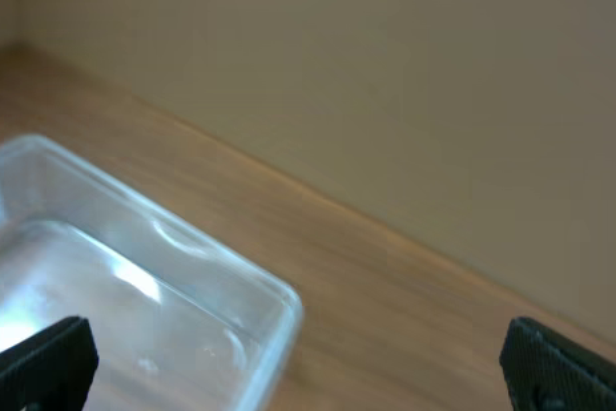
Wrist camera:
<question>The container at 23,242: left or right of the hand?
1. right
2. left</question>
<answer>2.</answer>
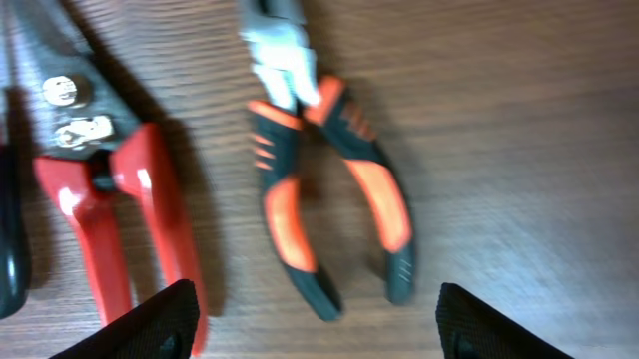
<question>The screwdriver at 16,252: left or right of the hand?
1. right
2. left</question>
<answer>2.</answer>
